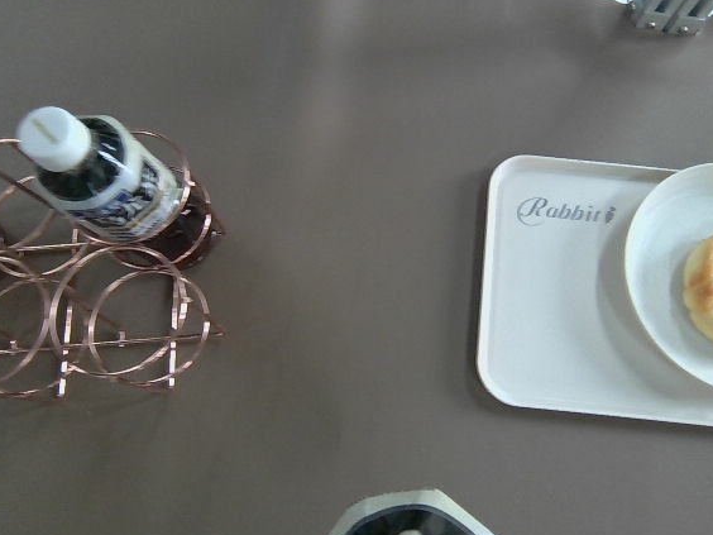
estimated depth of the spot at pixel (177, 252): 0.487 meters
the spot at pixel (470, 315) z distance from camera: 0.514 meters
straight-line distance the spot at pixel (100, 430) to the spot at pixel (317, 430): 0.176 meters
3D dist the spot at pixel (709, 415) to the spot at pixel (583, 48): 0.373 meters
